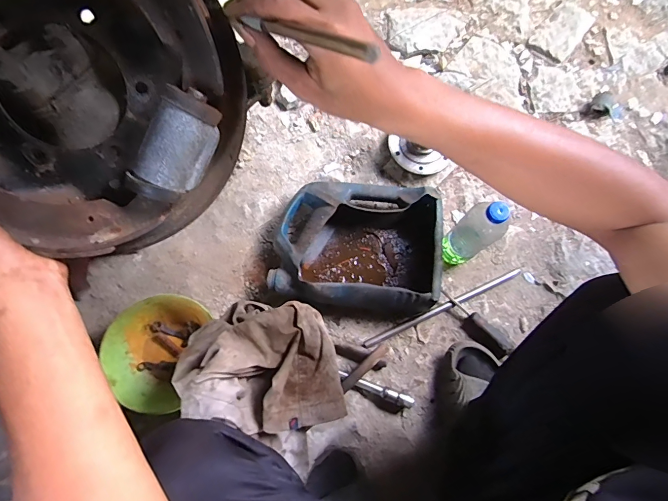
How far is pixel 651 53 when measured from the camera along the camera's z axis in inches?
34.08

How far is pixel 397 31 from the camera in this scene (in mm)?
908

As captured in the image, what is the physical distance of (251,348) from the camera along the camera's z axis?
0.51 m

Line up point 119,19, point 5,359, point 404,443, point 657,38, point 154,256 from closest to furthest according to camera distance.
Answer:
1. point 5,359
2. point 119,19
3. point 404,443
4. point 154,256
5. point 657,38

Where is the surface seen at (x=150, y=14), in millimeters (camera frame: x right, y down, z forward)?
(-132, -171, 273)

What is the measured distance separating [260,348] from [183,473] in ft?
0.75

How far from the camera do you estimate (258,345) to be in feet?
1.69

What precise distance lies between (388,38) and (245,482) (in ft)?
3.10

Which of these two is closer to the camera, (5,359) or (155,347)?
(5,359)

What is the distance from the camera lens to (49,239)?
0.30 metres

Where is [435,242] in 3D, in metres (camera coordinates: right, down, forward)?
(0.181, -0.015, 0.675)

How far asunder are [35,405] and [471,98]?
1.271ft

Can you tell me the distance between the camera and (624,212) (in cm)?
31.0

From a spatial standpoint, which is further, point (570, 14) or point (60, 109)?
point (570, 14)

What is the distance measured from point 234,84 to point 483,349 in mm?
570

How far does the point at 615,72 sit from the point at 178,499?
3.701 feet

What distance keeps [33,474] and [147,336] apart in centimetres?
49.5

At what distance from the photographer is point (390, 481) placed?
640mm

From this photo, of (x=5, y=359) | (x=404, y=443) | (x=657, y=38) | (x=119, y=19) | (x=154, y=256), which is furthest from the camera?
(x=657, y=38)

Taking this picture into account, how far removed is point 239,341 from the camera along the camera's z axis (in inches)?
20.14

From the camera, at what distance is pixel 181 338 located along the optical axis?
0.70 metres

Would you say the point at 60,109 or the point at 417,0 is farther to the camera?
the point at 417,0

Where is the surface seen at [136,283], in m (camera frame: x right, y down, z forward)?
(-0.385, 0.064, 0.738)
